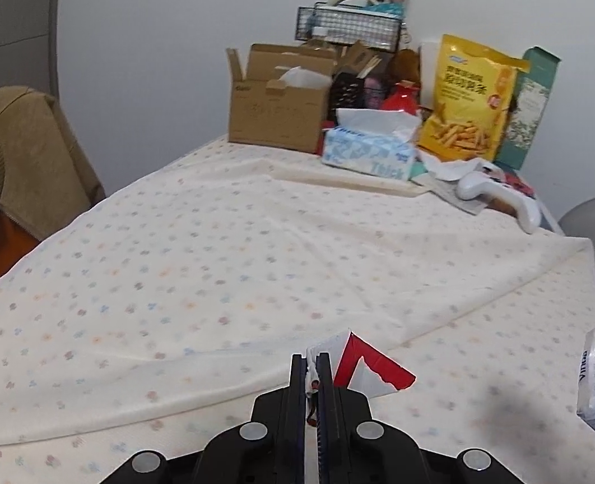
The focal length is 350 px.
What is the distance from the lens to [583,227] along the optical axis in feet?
1.711

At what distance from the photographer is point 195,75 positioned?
1.028 meters

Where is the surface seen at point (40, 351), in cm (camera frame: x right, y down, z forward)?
(-19.8, 7.7, 20.0)

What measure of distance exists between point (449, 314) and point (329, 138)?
334mm

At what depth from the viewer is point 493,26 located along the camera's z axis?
694 mm

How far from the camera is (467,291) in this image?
30.5 centimetres

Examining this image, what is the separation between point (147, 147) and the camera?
48.26 inches

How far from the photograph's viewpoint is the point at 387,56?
0.768m

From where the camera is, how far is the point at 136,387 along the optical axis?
0.181 metres

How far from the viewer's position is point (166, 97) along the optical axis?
1097 millimetres

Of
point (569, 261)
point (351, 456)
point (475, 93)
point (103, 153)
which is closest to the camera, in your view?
point (351, 456)

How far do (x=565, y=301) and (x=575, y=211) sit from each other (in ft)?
1.134

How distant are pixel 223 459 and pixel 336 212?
14.51 inches

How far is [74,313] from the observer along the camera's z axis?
0.238m

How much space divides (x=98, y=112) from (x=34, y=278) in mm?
1286

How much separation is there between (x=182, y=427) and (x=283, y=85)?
50.9cm

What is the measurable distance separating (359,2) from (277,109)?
0.493 meters

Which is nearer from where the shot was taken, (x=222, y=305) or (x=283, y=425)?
(x=283, y=425)

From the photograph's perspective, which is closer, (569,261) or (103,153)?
(569,261)

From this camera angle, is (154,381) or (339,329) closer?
(154,381)

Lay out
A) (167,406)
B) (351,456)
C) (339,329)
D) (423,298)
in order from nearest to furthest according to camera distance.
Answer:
(351,456)
(167,406)
(339,329)
(423,298)

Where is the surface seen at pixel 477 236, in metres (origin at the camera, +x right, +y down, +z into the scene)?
(0.223, -0.011, 0.389)

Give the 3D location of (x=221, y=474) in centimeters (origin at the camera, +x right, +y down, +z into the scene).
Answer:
(-1.7, 4.8, 6.0)
